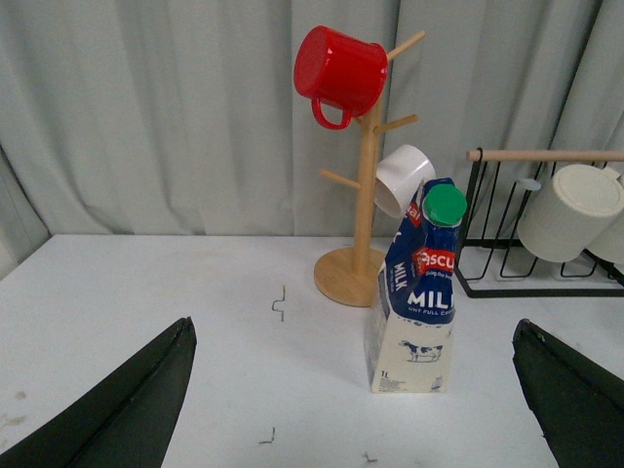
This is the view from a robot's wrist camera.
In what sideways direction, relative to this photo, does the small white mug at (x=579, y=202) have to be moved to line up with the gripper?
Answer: left
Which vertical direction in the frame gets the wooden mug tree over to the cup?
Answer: up
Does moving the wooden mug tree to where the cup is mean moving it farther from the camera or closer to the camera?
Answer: closer
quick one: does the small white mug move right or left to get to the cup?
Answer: left
